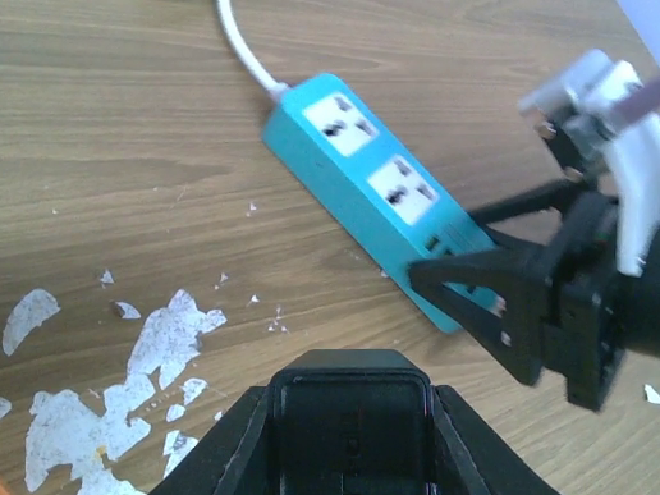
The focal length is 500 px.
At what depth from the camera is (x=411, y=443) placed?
7.5 centimetres

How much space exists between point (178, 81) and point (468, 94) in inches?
8.94

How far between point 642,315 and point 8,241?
0.841ft

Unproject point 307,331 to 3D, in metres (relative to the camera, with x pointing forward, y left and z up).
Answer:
(0.250, 0.011, -0.042)

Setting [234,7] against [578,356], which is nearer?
[578,356]

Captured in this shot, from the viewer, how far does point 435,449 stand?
75 mm

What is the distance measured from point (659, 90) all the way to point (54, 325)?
0.775ft

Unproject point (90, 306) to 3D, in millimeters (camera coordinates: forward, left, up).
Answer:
(212, 100, -24)

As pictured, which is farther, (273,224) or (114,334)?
(273,224)

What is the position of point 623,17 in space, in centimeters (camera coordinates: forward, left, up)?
(61.0, -37.0, 29.1)

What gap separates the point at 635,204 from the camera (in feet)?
0.587

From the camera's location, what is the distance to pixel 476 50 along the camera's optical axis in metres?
0.423

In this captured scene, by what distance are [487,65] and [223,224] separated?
0.955 ft

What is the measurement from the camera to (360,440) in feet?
0.248

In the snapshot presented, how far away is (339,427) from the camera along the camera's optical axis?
7.6cm

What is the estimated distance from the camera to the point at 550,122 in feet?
0.585

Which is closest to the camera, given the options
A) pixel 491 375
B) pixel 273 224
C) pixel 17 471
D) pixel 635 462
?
pixel 17 471

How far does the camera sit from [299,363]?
0.280ft

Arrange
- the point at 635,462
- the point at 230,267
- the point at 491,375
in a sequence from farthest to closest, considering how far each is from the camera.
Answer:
the point at 635,462
the point at 491,375
the point at 230,267

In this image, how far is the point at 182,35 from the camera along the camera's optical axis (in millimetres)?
291

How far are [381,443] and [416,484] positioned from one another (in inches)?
0.57

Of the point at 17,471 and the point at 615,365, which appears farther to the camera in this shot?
the point at 615,365

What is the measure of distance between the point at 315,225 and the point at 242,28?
0.139 m
